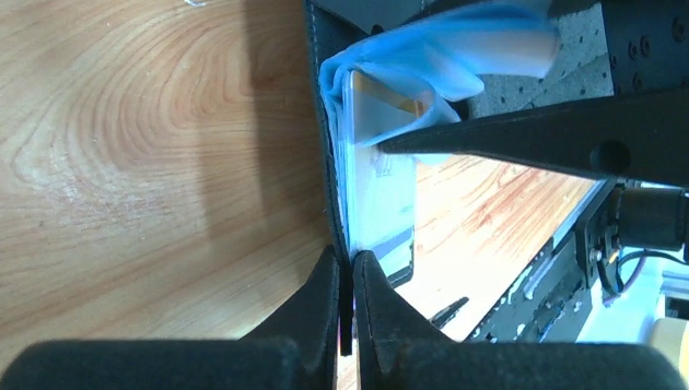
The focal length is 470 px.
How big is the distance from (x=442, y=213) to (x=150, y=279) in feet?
0.52

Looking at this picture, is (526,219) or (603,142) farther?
(526,219)

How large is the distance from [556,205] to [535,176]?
0.06 meters

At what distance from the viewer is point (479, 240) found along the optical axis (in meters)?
0.28

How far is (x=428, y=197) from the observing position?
240mm

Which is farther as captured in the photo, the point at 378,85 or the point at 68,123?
the point at 378,85

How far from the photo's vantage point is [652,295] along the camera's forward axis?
2.317 feet

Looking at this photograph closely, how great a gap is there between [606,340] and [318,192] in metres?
0.48

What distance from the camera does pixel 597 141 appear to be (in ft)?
0.34

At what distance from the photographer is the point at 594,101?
10.4 centimetres

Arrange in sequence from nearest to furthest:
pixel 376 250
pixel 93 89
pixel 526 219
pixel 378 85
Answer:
pixel 93 89
pixel 378 85
pixel 376 250
pixel 526 219

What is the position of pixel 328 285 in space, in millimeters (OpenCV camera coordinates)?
(-4, 21, 110)

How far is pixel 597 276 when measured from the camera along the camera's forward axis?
0.46 m

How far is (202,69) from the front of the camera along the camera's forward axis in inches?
5.72

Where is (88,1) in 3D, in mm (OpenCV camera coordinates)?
(-65, -49, 121)

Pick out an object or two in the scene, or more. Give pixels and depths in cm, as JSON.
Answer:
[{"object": "sleeves", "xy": [452, 45], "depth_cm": 13.1}]

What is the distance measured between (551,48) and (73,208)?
0.443ft

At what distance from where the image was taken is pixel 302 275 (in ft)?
0.59
